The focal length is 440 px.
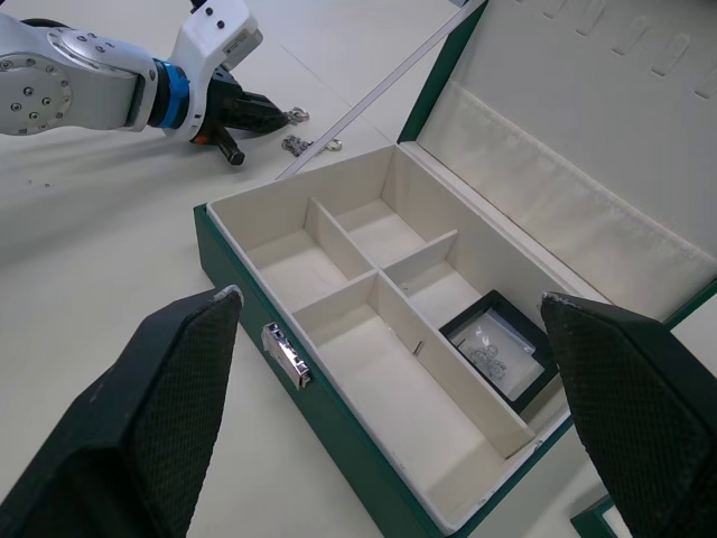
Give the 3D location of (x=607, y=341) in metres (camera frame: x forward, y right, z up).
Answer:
(0.077, 0.044, -0.013)

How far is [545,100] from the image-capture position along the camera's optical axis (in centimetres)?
28.7

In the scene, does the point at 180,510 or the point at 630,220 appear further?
the point at 630,220

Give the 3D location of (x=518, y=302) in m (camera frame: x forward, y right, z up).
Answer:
(0.313, 0.114, -0.024)

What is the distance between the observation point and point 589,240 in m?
0.287

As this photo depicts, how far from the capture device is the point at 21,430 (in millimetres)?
222

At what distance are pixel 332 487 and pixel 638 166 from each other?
0.255 m

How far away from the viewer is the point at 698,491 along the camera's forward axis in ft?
0.200

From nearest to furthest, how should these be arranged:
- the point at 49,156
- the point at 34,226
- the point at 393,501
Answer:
the point at 393,501 < the point at 34,226 < the point at 49,156

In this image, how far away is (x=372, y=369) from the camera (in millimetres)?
284

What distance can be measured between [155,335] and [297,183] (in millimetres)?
242

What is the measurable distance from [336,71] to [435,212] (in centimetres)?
28.0

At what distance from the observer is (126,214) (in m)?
0.327

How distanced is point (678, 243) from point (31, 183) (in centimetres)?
44.5

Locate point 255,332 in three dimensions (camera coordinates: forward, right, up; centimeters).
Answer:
(26.7, -6.3, -3.9)

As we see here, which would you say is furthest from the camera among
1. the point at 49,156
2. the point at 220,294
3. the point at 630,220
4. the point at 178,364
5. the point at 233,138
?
the point at 233,138

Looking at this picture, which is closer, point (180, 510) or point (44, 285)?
point (180, 510)

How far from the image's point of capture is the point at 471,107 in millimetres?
322

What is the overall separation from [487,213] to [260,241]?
0.166 metres

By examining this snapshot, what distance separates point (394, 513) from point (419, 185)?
0.750 feet

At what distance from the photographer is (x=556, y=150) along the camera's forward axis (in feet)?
0.948

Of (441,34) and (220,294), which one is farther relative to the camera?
(441,34)

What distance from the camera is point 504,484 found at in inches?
7.88
